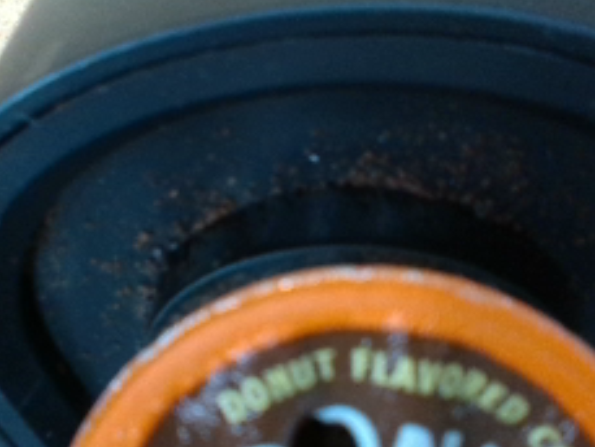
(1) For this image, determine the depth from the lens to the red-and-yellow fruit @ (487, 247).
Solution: I'd need a view that shows the red-and-yellow fruit, and this one doesn't.
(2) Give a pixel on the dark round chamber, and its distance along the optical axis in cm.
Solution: (232, 178), 9.2 cm
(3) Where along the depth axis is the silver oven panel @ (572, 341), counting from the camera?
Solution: I can't find the silver oven panel in this picture.
